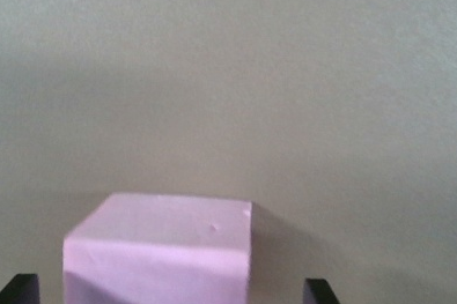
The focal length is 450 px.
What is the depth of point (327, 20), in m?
0.18
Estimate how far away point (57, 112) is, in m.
0.20
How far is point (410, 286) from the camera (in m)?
0.19
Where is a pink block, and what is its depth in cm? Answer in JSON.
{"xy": [156, 264], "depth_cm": 14.4}
